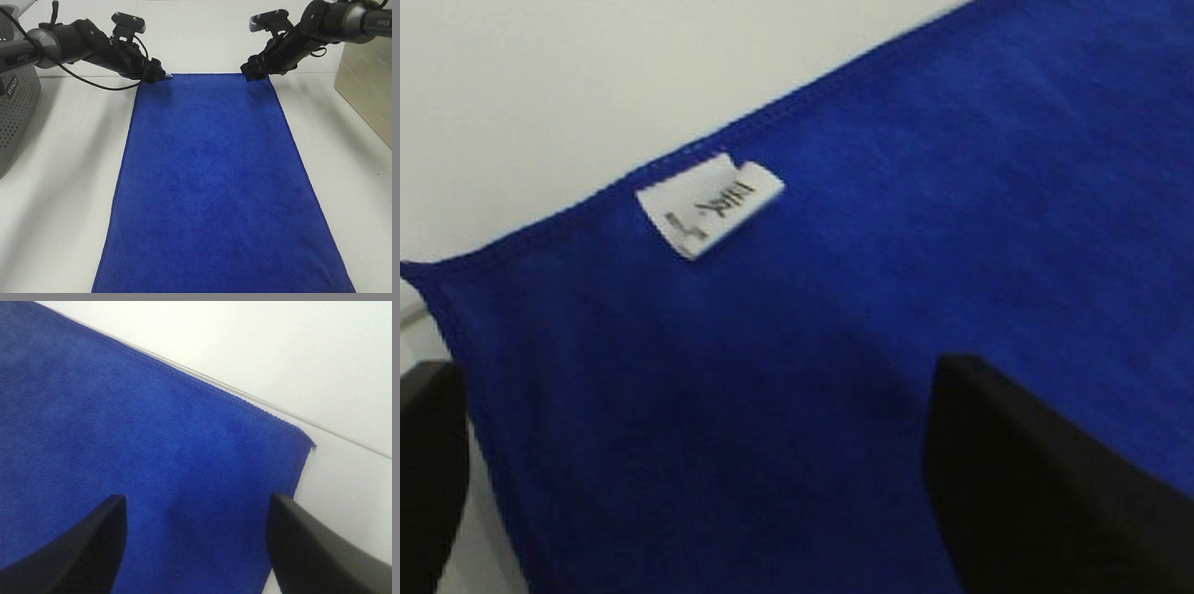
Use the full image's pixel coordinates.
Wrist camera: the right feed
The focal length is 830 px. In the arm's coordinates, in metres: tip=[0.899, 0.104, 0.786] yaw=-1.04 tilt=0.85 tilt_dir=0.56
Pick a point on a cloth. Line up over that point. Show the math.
Cloth: at (920, 272)
Where the gripper would land: (695, 485)
Error right in the image ~ 0.053 m
Error up in the image ~ 0.049 m
Image right, in the arm's axes = (cos(yaw), sin(yaw)) = (cos(-1.04), sin(-1.04)) = (0.506, -0.862)
Image up, in the arm's axes = (-sin(yaw), cos(yaw)) = (0.862, 0.506)
Move = error right * image right + error up * image up = 0.053 * (0.506, -0.862) + 0.049 * (0.862, 0.506) = (0.069, -0.021) m
Target = tip + move = (0.899, 0.104) + (0.069, -0.021) = (0.968, 0.083) m
Distance to move = sqrt(0.069**2 + (-0.021)**2) = 0.072 m
Lined up before moving (within 0.02 m)? 0.072 >= 0.02, so no
